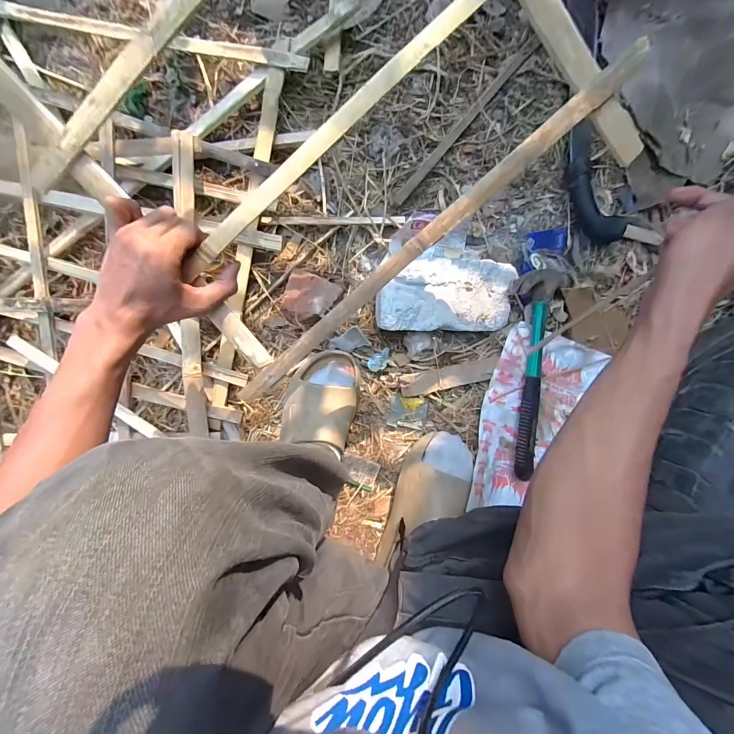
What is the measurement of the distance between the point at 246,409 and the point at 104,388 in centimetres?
24.4

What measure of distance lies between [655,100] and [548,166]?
0.196 metres

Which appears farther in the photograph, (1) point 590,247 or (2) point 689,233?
(1) point 590,247

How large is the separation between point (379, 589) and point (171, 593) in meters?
0.351

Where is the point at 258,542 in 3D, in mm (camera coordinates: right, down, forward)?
(-42, 67, 132)

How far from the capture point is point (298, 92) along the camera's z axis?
1.702 feet

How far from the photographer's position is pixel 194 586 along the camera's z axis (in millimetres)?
105

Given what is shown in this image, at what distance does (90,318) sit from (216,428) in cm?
26.3

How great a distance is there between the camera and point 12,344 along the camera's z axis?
49.4 centimetres

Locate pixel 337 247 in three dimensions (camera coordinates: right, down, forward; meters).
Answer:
(-0.046, -0.188, 0.544)

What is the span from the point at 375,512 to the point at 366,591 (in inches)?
7.82

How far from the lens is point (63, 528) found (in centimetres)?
10.9

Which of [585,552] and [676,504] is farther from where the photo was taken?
[676,504]

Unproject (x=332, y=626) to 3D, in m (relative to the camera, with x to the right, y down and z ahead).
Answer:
(-0.028, 0.211, 0.281)

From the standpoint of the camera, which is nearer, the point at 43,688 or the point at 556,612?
the point at 43,688

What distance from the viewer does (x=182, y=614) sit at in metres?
0.100

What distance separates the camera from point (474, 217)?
21.63 inches

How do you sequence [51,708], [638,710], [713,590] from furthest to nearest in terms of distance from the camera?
1. [713,590]
2. [638,710]
3. [51,708]

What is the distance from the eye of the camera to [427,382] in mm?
545

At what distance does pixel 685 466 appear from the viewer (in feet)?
1.348

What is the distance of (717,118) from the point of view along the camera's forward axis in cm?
55.0

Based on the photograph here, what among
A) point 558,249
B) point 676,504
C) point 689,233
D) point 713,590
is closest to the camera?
point 713,590

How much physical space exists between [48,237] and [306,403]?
1.569ft
